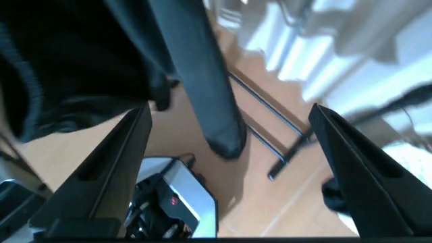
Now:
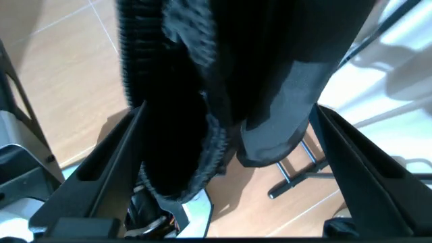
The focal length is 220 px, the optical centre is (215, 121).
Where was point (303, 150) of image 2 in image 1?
[287, 126]
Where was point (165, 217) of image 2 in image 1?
[176, 225]
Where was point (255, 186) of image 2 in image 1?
[254, 173]
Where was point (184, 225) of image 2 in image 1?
[195, 226]
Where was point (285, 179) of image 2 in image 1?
[279, 158]
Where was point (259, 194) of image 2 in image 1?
[260, 180]
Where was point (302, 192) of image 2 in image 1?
[297, 166]
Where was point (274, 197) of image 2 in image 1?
[274, 179]
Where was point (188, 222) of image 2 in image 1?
[198, 222]
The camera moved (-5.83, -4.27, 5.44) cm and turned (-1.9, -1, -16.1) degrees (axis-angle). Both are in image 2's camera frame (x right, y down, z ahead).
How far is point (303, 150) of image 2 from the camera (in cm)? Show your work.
Match in image 1: (287, 126)
Lens distortion: small
With the camera's turn undone = (287, 126) rotated by (1.9, 1, 16.1) degrees = (288, 139)
Parallax in x = 288 − 303 = -15 px
Pixels from centre = 288 − 215 = 73 px
Depth = (focal length × move right − pixels from centre × move ahead) ÷ parallax = (220 × (-5.83) − 73 × 5.44) ÷ (-15) = (-1282.6 − 397.12) ÷ (-15) = -1679.72 ÷ (-15) = 112.0 cm
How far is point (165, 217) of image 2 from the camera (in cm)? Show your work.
Match in image 1: (176, 225)
Lens distortion: small
With the camera's turn undone = (176, 225) rotated by (1.9, 1, 16.1) degrees = (155, 202)
Parallax in y = 202 − 217 = -15 px
Pixels from centre = 202 − 121 = 81 px
Depth = (focal length × move down − pixels from centre × move ahead) ÷ parallax = (220 × (-4.27) − 81 × 5.44) ÷ (-15) = (-939.4 − 440.64) ÷ (-15) = -1380.04 ÷ (-15) = 92.0 cm
